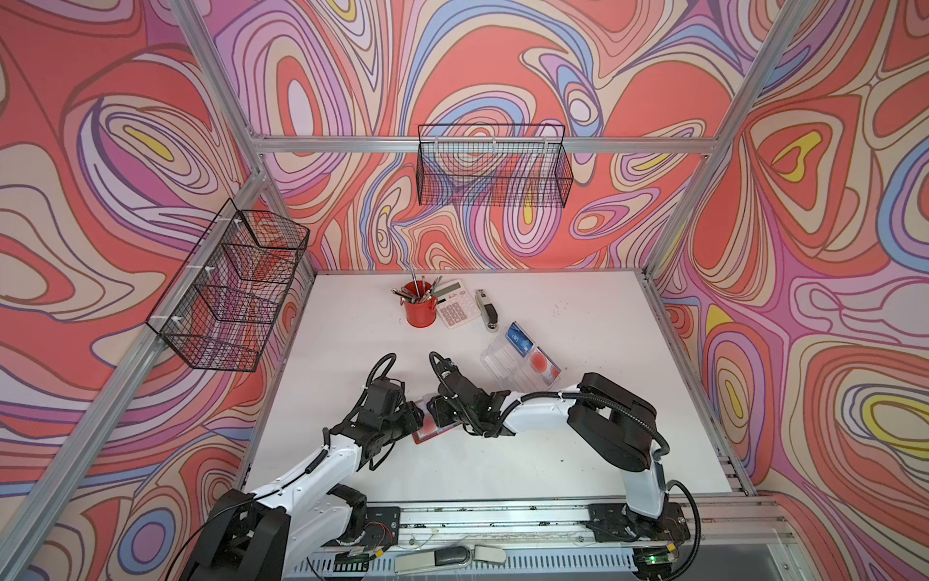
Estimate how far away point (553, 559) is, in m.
0.711
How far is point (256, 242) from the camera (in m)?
0.903
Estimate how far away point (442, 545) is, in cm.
73.2
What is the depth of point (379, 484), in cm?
80.8
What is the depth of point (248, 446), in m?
0.904
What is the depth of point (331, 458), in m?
0.549
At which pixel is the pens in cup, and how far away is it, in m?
(418, 294), 1.056 m
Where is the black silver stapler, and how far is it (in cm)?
(490, 314), 105.9 cm
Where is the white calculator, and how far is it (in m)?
(459, 308), 1.114 m
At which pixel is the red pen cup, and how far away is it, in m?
(419, 301), 0.987 m
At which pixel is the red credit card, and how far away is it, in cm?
(540, 361), 90.2 cm
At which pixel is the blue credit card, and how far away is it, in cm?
(516, 336), 95.5 cm
